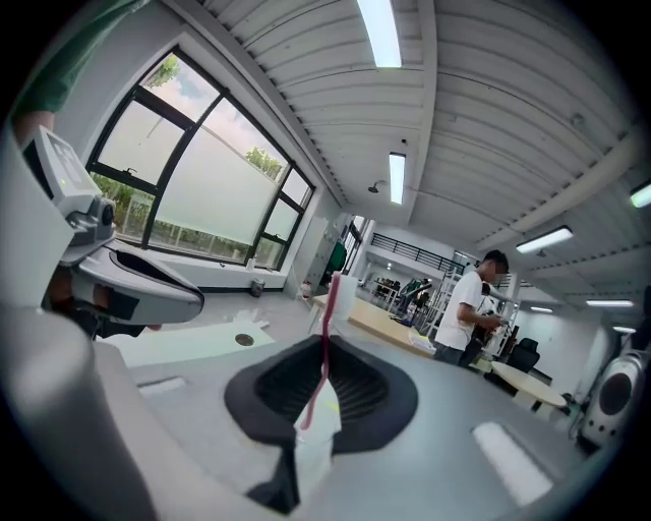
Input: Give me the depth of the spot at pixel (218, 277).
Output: 2.05 meters
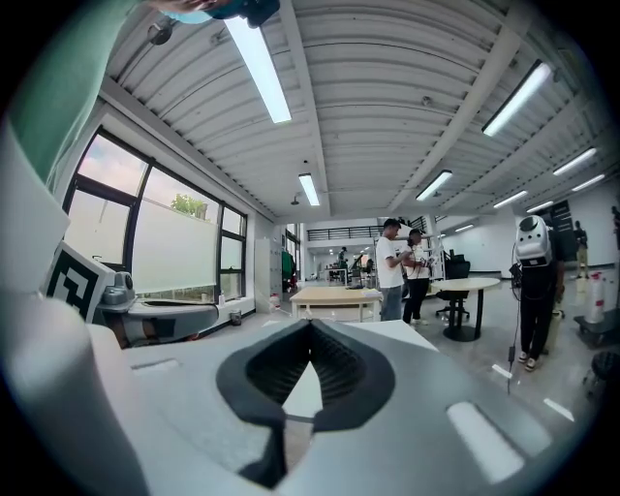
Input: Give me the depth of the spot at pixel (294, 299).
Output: 1.57 meters
